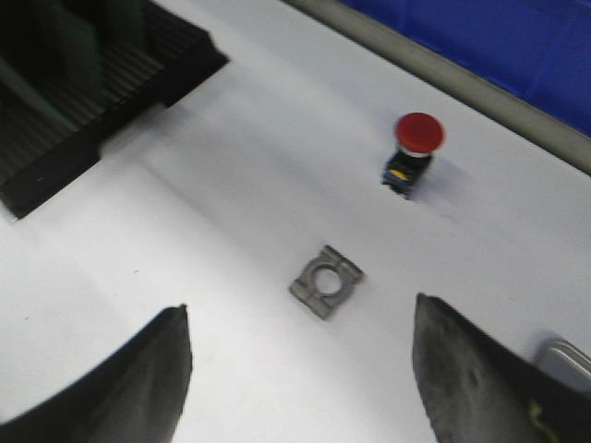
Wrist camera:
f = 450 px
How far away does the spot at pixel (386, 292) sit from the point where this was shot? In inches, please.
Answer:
15 in
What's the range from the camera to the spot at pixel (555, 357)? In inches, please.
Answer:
13 in
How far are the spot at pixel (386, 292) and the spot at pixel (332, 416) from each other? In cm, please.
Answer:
10 cm
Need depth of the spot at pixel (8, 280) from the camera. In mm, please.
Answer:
373 mm
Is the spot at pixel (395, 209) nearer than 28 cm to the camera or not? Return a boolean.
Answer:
false
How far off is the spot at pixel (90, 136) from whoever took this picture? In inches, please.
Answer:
16 in
